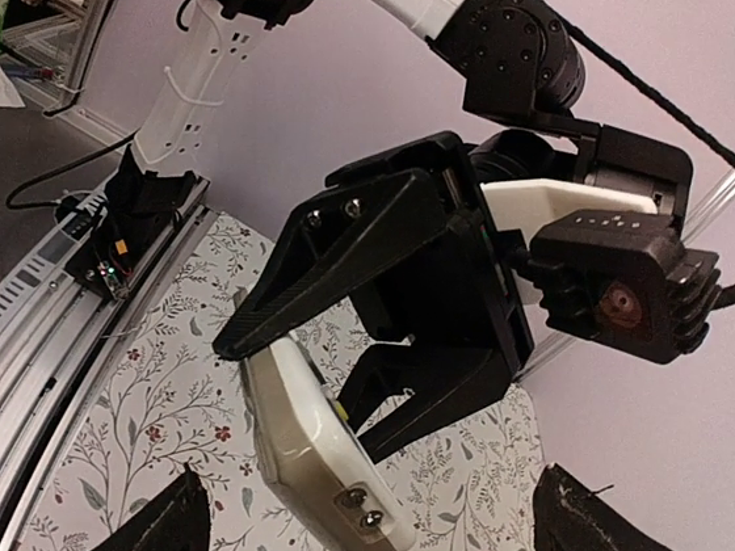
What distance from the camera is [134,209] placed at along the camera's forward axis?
17.31 inches

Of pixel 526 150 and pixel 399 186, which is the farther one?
pixel 526 150

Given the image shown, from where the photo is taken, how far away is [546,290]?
0.13 meters

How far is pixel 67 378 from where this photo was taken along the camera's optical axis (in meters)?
0.37

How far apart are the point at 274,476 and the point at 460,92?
24.72 inches

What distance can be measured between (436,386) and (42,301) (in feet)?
1.46

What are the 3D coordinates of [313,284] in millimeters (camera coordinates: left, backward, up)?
(15, -122, -2)

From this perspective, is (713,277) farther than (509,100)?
No

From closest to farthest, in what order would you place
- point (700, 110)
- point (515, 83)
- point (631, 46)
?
point (515, 83) < point (631, 46) < point (700, 110)

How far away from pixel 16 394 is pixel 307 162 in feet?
1.72

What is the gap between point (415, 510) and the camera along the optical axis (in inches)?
20.32

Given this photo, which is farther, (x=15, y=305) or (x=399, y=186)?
(x=15, y=305)

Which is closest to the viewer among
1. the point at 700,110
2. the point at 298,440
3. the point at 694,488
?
the point at 298,440

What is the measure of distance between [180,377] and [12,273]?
22.8 cm

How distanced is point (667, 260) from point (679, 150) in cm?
11.9

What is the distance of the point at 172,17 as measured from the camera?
0.54 metres

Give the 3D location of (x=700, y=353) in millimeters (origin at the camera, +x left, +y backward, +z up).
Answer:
(-533, -574, -128)

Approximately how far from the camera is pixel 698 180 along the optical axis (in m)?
0.64

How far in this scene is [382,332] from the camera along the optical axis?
19.2 cm

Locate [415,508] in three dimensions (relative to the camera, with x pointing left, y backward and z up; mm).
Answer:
(-62, -520, -298)

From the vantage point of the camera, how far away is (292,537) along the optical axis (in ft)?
1.33

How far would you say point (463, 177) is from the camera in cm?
15.0

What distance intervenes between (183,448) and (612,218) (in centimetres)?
43.0
